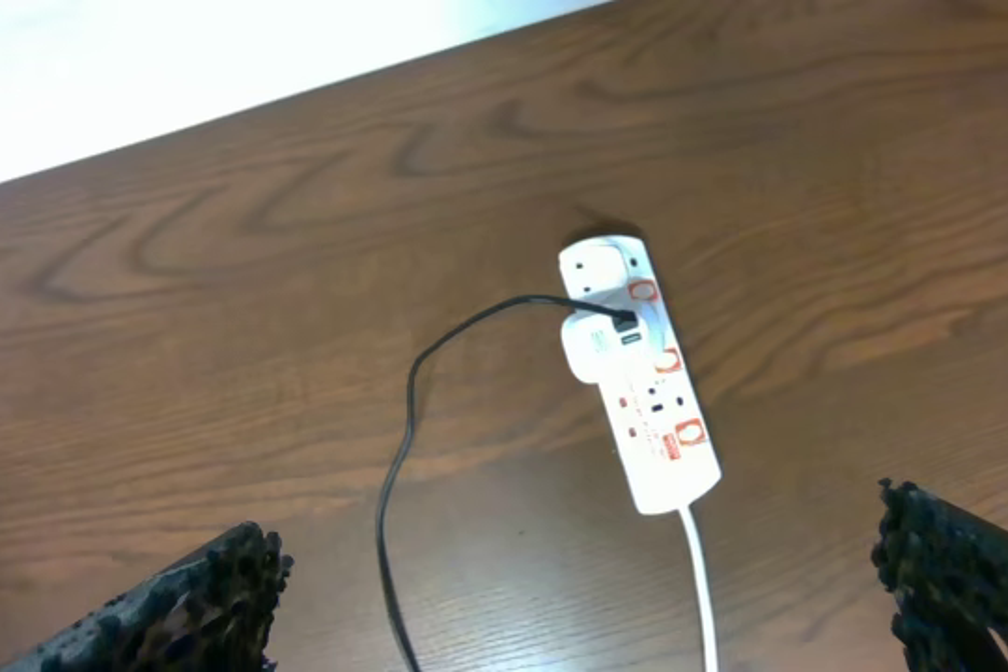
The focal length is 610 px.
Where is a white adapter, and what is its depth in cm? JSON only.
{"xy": [624, 353], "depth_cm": 41.7}
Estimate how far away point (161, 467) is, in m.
0.484
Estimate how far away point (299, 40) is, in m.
0.474
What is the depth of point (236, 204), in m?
0.517
